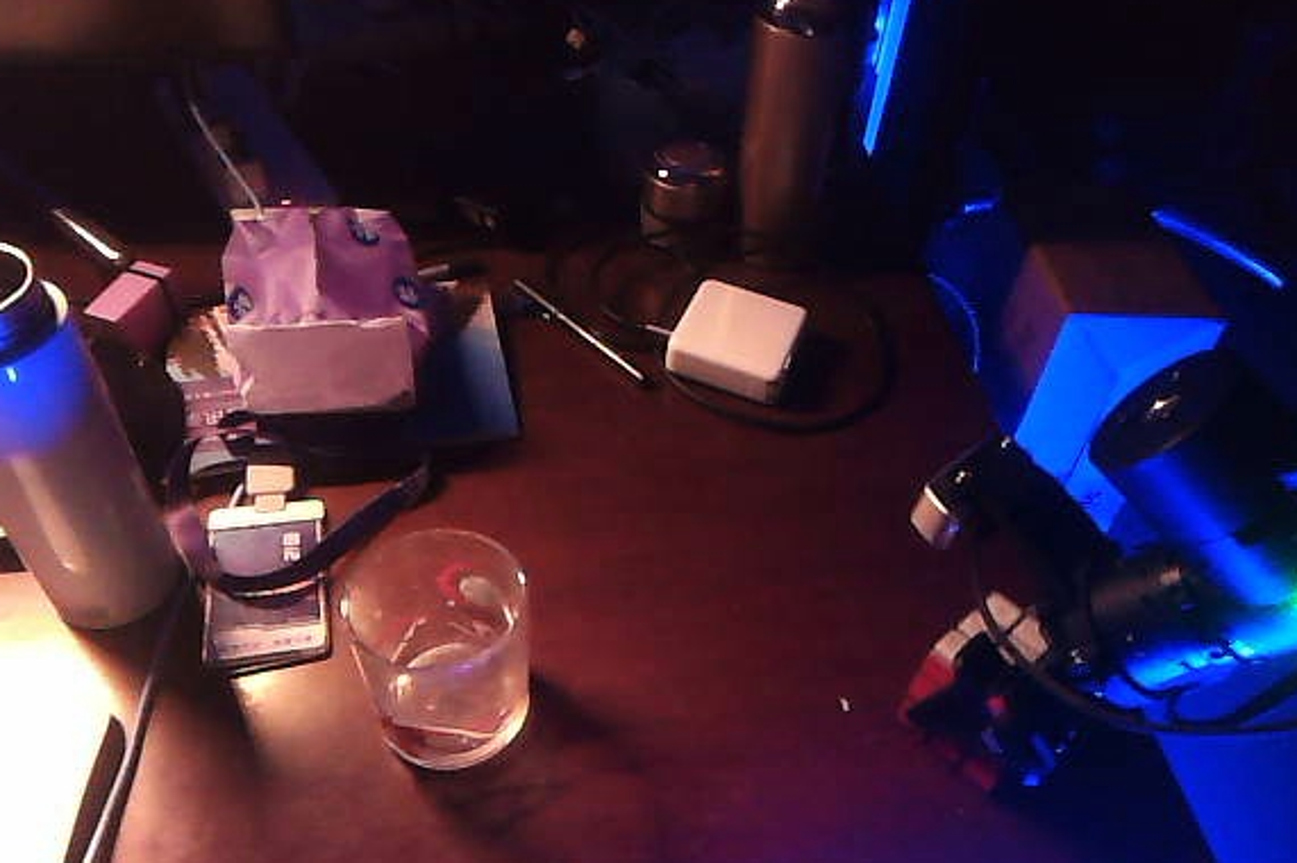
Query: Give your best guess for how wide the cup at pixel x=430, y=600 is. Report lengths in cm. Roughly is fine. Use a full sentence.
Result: For the cup at pixel x=430, y=600, the width is 7 cm.
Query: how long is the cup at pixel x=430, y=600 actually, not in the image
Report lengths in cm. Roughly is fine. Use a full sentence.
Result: In real life, the cup at pixel x=430, y=600 is about 11 cm long.
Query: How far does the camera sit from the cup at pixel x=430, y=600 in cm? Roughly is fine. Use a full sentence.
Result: The cup at pixel x=430, y=600 appears at a camera distance of 51 cm.
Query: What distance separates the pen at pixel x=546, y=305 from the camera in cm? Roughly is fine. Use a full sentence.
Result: In camera coordinates, the pen at pixel x=546, y=305 has a depth of 73 cm.
